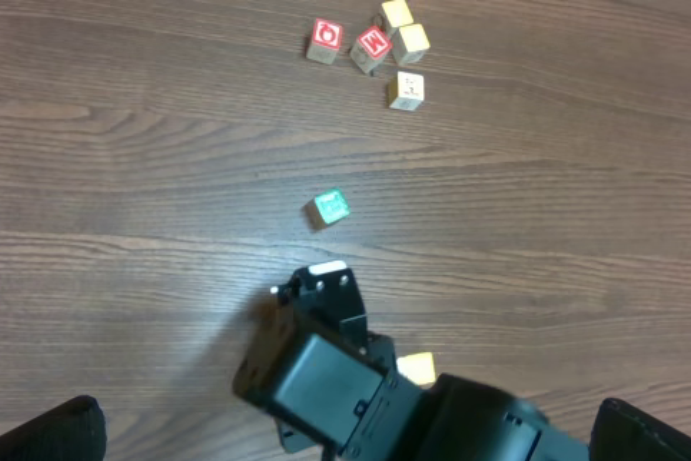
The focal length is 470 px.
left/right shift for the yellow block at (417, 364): right 76 mm
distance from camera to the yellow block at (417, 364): 465 mm
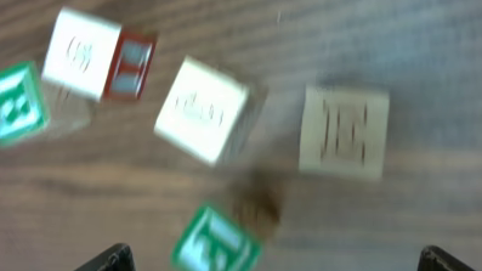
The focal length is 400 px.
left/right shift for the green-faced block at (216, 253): left 22 mm
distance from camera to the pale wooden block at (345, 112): 139 mm
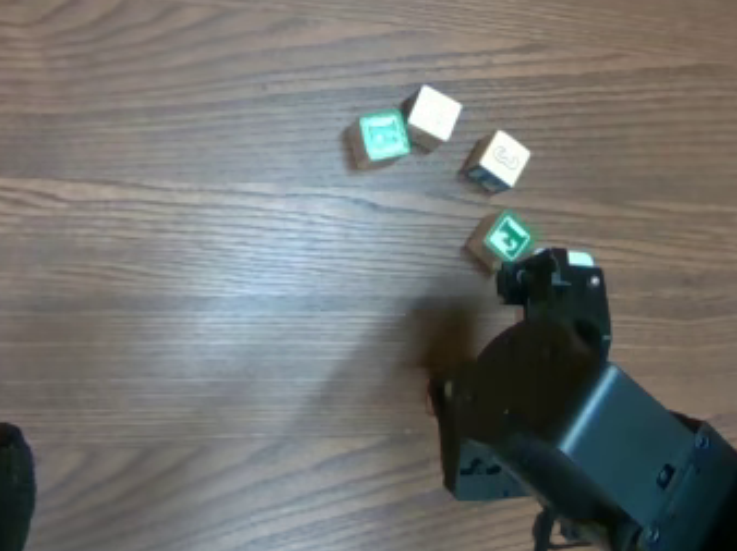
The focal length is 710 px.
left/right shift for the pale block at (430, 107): right 25 mm
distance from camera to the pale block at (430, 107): 475 mm
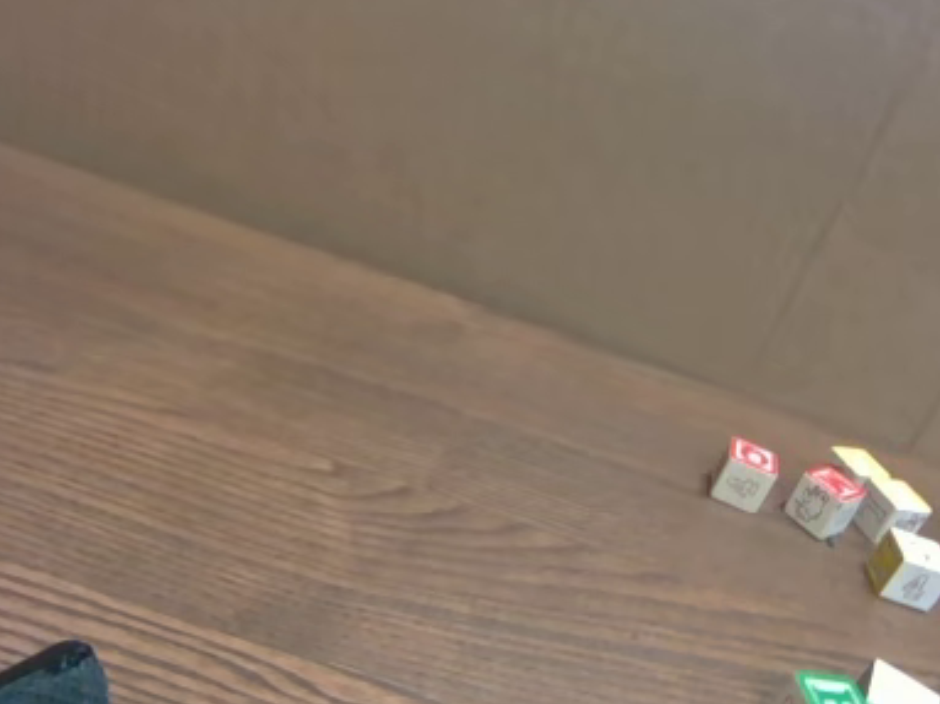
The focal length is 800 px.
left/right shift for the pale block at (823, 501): right 185 mm
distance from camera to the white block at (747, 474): 472 mm
